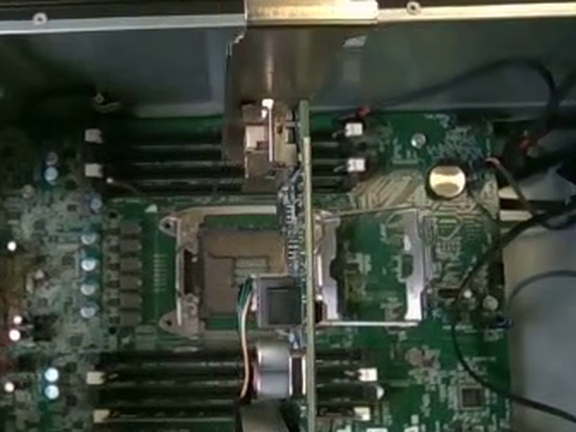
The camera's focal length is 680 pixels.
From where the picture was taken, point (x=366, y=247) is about 392mm away.
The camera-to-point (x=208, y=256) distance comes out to 382mm.
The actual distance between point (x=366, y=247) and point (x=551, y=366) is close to 126mm.
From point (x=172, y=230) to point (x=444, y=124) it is 169mm.
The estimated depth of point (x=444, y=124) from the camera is 406mm.
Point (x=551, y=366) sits 403mm from the camera.
